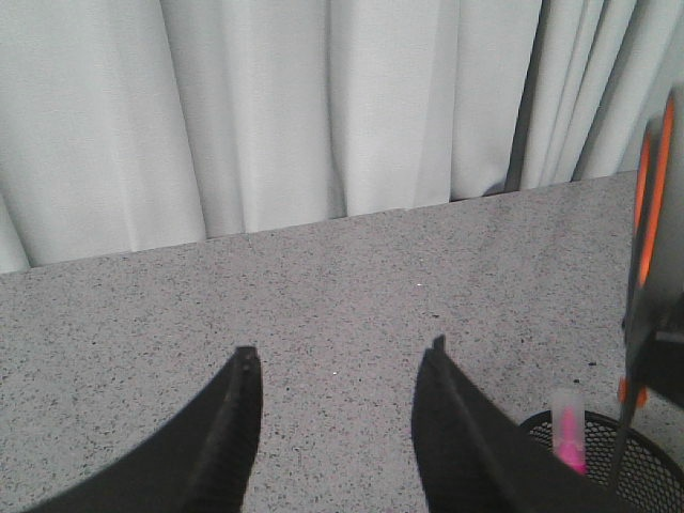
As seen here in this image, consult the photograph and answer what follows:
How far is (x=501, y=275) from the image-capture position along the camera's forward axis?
20.22 inches

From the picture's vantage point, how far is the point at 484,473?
72mm

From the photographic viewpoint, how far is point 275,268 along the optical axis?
1.631 feet

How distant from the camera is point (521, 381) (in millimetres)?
410

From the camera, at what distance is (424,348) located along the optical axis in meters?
0.430

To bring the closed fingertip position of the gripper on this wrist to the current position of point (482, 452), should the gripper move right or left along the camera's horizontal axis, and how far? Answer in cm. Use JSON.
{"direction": "right", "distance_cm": 2.0}

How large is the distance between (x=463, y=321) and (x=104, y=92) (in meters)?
0.341

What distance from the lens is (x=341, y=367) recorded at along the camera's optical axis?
0.409 m

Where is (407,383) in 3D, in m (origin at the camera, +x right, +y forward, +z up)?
(0.049, 0.401, -0.112)

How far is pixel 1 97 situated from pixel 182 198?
0.157 meters

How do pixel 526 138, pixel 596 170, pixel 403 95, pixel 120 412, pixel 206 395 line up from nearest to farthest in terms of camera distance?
pixel 206 395 → pixel 120 412 → pixel 403 95 → pixel 526 138 → pixel 596 170

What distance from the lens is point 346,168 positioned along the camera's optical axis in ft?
1.829

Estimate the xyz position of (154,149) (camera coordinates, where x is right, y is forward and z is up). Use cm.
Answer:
(-15.8, 44.4, 7.2)

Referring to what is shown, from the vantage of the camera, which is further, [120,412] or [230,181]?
[230,181]

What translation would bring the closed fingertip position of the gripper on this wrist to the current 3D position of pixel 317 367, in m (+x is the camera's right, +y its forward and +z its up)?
(-0.019, 0.291, -0.069)

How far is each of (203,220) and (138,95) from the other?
152 millimetres

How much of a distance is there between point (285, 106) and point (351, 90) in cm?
7.1

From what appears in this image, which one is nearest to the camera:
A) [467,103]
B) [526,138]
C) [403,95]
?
[403,95]

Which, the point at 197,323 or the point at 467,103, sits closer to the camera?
the point at 197,323

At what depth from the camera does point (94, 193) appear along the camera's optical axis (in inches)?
18.50

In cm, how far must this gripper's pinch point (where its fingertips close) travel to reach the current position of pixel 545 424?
19.0

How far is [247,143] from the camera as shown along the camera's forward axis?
480 mm

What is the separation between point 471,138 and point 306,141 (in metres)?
0.221

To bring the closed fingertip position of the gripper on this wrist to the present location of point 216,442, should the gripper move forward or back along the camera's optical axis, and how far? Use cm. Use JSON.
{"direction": "back", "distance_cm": 4.2}

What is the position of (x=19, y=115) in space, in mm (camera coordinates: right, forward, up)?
(-260, 428, 96)
